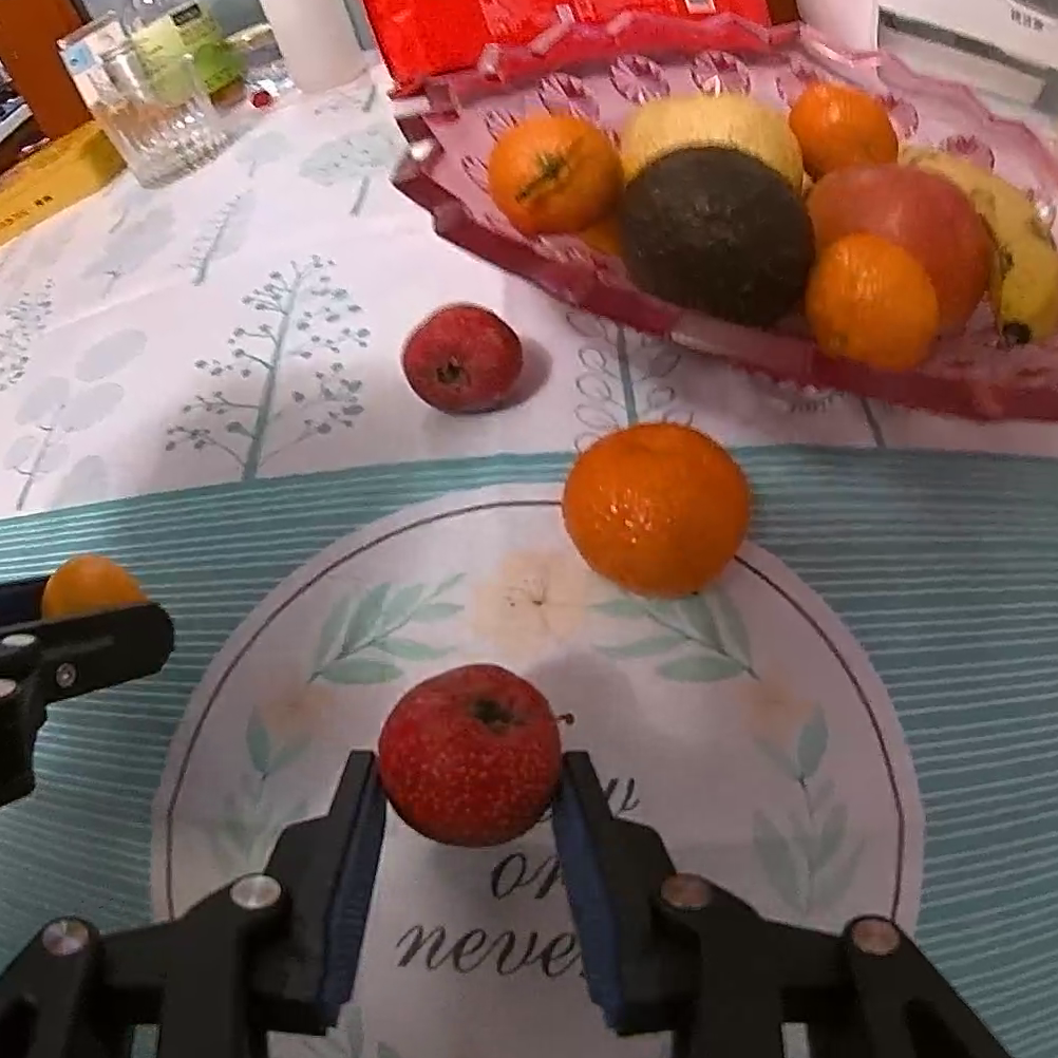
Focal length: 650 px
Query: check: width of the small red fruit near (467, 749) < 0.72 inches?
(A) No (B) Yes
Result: A
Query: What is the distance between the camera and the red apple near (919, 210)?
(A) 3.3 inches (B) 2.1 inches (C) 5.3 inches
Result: C
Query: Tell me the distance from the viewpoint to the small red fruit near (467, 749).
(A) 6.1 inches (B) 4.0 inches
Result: B
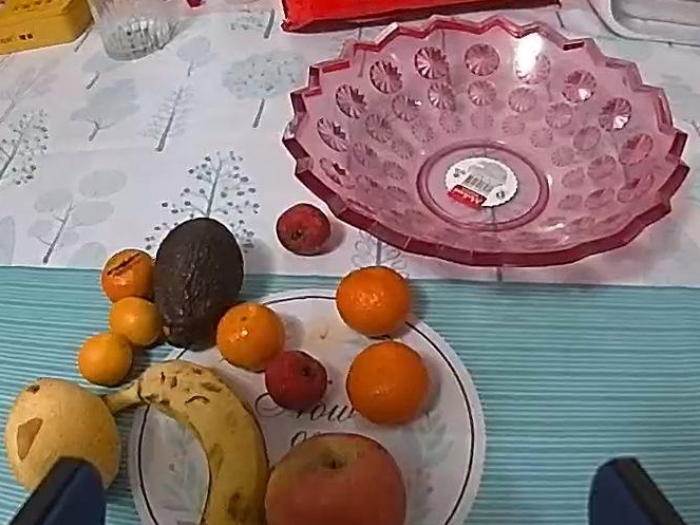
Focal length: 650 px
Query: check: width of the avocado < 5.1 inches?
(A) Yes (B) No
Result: A
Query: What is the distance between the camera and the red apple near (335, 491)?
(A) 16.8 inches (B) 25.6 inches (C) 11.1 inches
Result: C
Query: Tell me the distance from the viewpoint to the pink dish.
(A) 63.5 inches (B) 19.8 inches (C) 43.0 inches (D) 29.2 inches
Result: B
